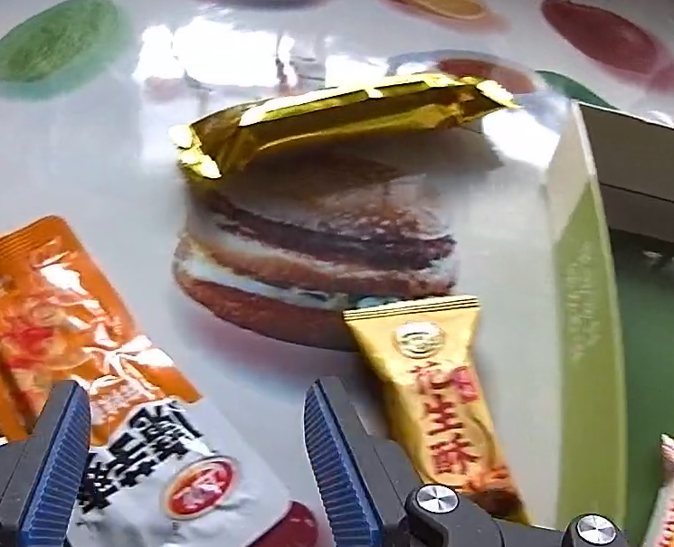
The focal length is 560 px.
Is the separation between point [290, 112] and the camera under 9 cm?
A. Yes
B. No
B. No

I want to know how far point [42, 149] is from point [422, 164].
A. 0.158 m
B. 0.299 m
A. 0.158 m

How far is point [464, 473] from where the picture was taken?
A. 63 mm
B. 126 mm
B. 126 mm

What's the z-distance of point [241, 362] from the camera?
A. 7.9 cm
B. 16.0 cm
B. 16.0 cm

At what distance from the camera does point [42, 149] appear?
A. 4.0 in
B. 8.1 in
B. 8.1 in

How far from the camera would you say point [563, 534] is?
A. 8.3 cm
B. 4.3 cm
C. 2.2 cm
A. 8.3 cm

